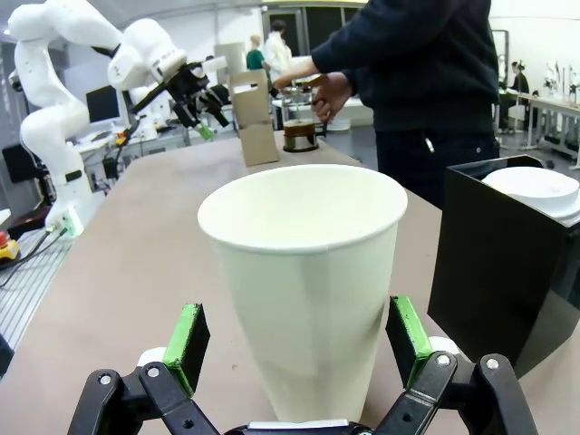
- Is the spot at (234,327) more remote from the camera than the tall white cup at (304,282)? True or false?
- true
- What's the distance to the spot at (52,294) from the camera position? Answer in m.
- 0.369 m
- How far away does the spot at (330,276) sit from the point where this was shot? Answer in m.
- 0.106 m
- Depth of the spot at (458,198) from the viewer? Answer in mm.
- 220 mm
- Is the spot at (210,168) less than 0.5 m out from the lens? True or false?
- false
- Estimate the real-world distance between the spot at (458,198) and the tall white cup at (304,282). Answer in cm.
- 16.8 cm
